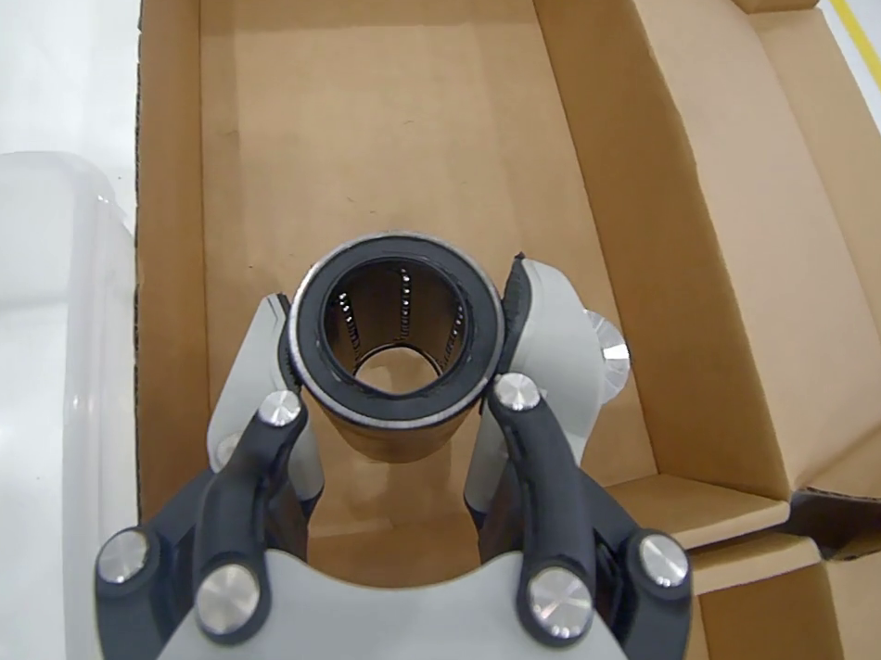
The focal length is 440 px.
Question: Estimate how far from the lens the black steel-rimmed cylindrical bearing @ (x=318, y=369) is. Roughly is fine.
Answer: Somewhere near 10 centimetres.

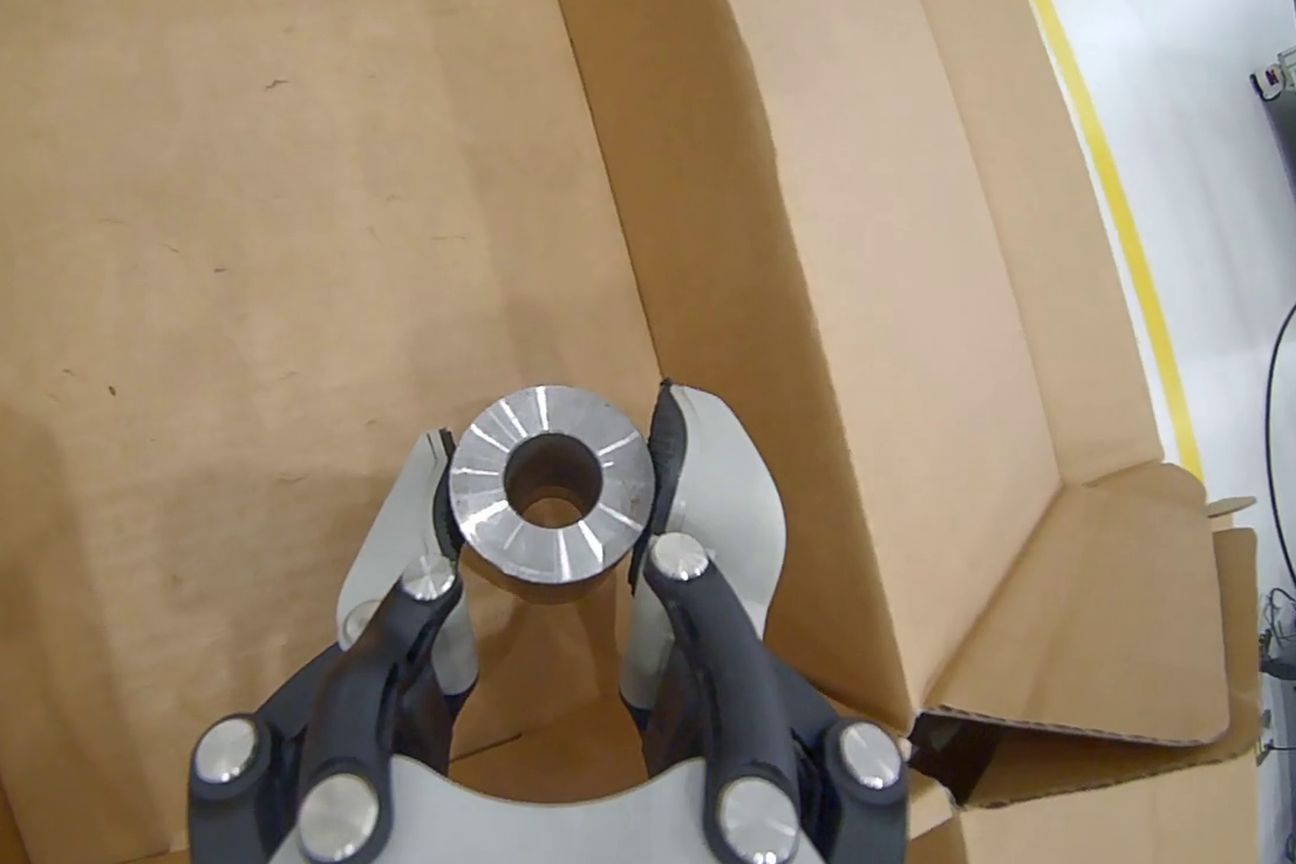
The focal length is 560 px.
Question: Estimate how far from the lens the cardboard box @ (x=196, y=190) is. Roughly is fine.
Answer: Somewhere near 15 centimetres.

